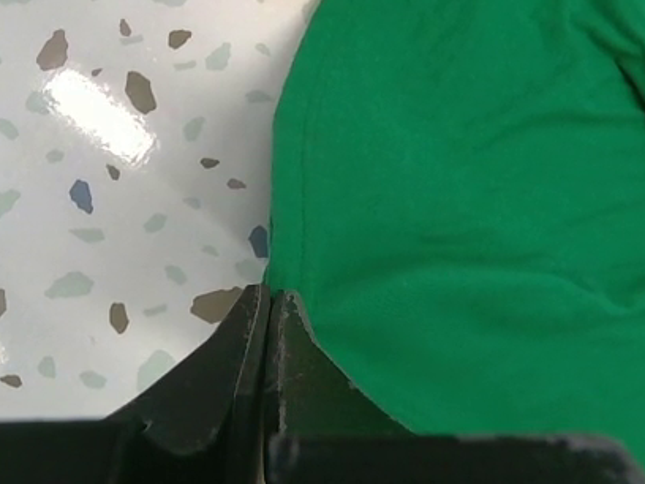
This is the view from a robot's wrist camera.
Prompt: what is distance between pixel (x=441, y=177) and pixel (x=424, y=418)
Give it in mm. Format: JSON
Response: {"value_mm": 124}

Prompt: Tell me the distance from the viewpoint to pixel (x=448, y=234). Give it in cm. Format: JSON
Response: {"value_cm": 32.7}

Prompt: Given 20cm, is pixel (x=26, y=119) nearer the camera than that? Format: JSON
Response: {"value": false}

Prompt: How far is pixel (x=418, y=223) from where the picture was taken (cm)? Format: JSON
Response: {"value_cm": 32.2}

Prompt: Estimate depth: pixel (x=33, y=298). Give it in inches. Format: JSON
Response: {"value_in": 10.6}

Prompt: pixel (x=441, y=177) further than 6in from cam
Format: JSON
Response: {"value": true}

